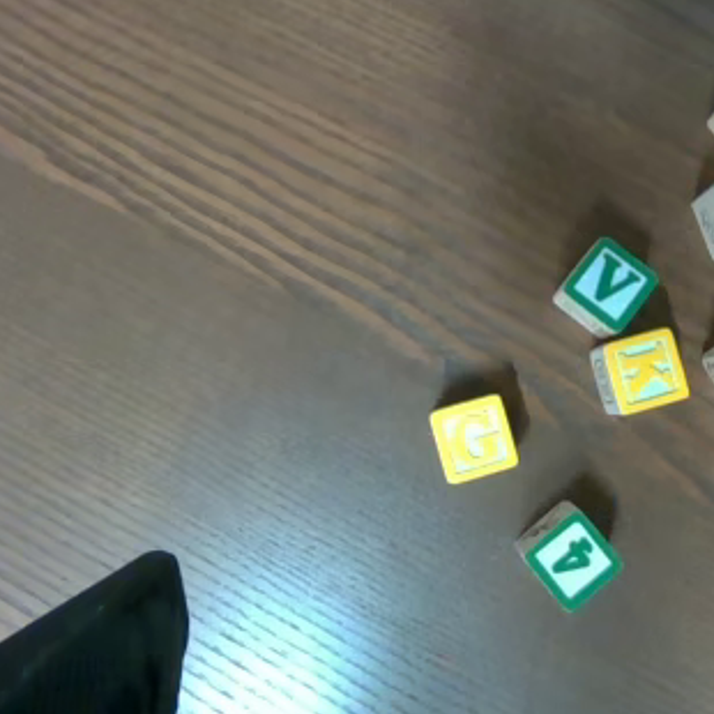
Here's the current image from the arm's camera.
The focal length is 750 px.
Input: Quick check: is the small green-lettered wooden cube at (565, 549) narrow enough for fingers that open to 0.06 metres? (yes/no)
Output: Yes
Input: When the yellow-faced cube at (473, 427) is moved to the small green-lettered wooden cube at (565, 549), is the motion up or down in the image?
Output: Down
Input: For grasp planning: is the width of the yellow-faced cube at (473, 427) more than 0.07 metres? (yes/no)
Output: No
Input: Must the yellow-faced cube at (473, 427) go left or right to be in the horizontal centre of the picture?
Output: Left
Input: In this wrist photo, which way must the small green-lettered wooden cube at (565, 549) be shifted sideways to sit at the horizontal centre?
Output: Left
